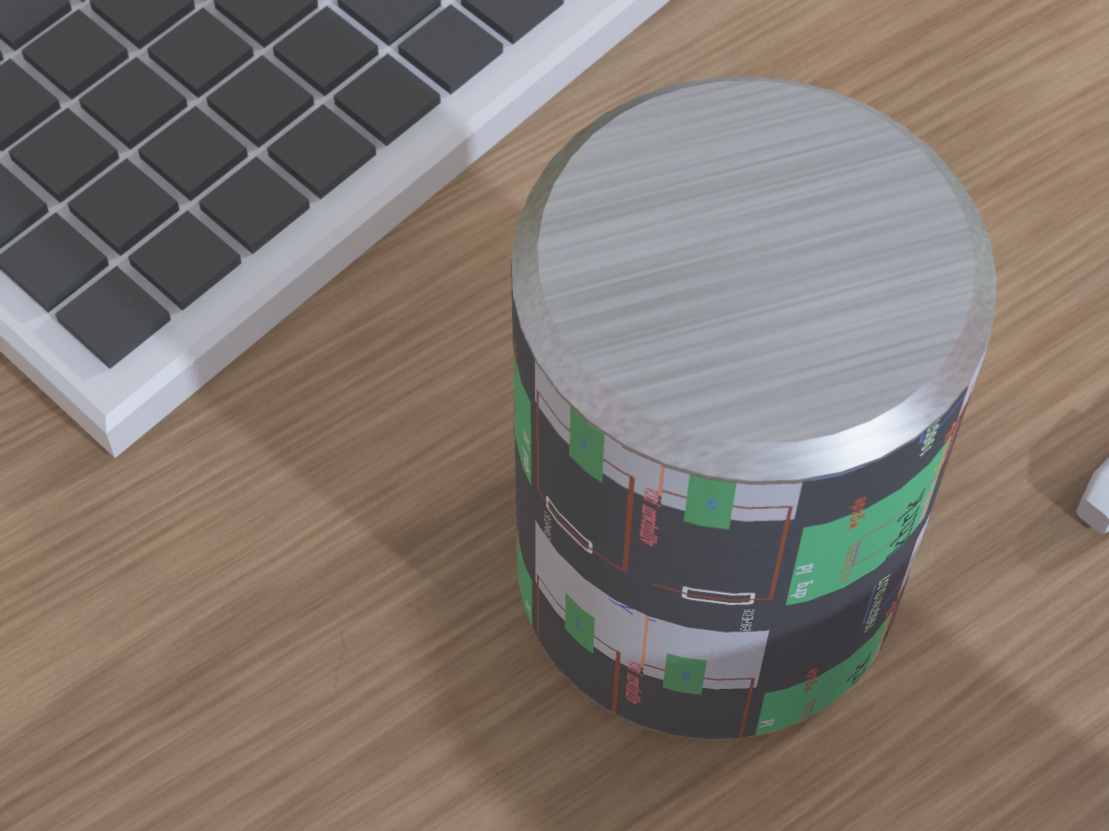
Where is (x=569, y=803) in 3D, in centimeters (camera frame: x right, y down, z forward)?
(0.3, 7.2, 39.9)

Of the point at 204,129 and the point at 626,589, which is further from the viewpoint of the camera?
the point at 204,129

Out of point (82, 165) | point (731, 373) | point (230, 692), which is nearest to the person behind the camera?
point (731, 373)

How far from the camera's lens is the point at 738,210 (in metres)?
0.331

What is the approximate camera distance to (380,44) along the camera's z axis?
0.470 metres

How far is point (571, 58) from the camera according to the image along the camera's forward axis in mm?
473

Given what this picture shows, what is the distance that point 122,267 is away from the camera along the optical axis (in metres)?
0.441

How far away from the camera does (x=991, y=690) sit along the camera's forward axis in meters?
0.411

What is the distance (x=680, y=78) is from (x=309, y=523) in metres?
0.135

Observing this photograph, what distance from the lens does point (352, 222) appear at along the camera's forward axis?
17.62 inches

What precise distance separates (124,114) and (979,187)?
0.601 ft

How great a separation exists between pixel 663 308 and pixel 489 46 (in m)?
0.160

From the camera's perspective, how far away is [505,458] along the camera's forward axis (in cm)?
43.5

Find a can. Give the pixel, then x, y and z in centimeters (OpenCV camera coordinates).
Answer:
(736, 395), at (2.6, -0.3, 31.5)

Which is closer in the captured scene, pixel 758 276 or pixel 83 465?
pixel 758 276

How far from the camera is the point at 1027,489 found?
0.432m

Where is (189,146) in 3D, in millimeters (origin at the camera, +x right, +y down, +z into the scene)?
(-76, -56, 452)

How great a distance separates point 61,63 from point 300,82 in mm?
51
